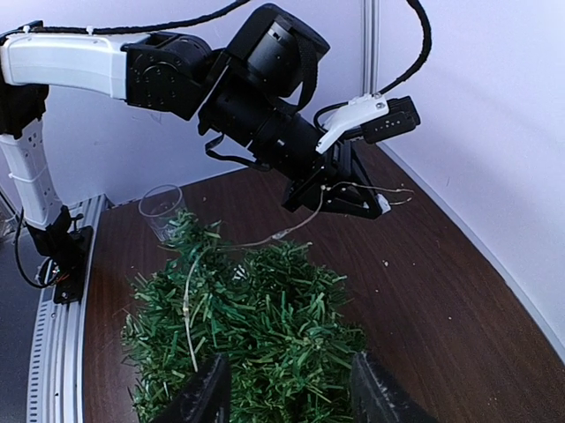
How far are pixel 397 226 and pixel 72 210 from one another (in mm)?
770

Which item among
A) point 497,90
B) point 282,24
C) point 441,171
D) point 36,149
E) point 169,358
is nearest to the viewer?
point 169,358

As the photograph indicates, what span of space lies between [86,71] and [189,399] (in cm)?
28.1

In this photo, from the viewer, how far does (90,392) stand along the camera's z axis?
0.324 metres

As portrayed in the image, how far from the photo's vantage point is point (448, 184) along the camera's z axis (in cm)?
55.0

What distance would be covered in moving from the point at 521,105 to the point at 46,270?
3.071 feet

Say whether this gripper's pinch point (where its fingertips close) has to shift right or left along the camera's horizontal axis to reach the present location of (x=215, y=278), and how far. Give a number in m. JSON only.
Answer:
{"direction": "left", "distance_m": 0.038}

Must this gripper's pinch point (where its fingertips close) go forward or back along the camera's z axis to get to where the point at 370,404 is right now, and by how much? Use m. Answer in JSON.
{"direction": "back", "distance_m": 0.027}

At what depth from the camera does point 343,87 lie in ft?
2.322

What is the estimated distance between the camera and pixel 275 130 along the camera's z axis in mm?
257

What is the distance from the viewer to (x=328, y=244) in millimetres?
509

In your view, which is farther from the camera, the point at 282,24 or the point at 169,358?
the point at 282,24

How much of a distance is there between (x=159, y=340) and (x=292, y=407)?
8.3cm

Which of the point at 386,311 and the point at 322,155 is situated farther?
the point at 386,311

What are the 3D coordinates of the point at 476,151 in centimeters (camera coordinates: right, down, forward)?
(33.7, -10.4, 45.2)

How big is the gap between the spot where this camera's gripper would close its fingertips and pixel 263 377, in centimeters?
5.7

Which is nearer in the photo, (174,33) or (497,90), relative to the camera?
(174,33)

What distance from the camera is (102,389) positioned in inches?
13.04

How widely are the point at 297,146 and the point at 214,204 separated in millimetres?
384

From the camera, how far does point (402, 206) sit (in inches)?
21.98

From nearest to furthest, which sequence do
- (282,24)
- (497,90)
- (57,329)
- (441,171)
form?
(282,24)
(497,90)
(57,329)
(441,171)

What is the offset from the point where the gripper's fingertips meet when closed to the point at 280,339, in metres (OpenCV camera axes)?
(-0.005, 0.010, 0.047)

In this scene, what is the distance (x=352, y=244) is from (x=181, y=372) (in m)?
0.406

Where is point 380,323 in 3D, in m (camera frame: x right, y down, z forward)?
(0.134, 0.163, 0.393)

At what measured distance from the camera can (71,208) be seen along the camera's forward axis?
2.133 ft

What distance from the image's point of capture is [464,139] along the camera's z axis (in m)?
0.471

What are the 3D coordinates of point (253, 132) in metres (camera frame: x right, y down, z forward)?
(-0.029, -0.068, 0.258)
